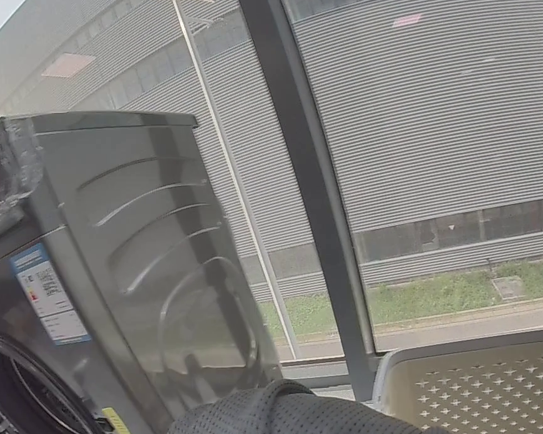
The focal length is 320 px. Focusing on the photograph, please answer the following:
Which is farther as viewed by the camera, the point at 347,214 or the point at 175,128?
the point at 347,214

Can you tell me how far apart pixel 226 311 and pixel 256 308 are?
125mm

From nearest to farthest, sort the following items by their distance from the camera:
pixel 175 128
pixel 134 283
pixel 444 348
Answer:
pixel 134 283, pixel 444 348, pixel 175 128

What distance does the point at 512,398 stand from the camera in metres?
0.435

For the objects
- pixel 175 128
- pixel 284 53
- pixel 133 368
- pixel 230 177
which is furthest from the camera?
pixel 230 177

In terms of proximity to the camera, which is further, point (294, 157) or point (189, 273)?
point (294, 157)

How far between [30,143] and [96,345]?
0.211m

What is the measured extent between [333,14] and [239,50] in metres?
0.241

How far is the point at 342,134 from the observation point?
30.44 inches

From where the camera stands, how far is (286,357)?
0.994 m

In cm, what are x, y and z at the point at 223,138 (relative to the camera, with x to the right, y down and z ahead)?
(-12.5, -20.9, 85.7)

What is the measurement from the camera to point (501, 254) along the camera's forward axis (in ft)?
2.436

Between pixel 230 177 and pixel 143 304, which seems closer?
pixel 143 304

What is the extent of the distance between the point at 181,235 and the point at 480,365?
1.765ft

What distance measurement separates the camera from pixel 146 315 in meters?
0.359

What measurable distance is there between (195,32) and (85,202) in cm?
68.0

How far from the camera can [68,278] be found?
28.1 cm

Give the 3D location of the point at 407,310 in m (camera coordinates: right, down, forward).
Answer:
(0.398, 0.260, 0.866)

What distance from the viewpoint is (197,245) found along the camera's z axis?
51.5cm

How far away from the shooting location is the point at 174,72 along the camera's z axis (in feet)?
2.801

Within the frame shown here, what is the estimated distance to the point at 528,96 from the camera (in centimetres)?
62.5

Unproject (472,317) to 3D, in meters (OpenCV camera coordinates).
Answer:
(0.585, 0.266, 0.811)

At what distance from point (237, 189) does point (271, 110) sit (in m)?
0.223
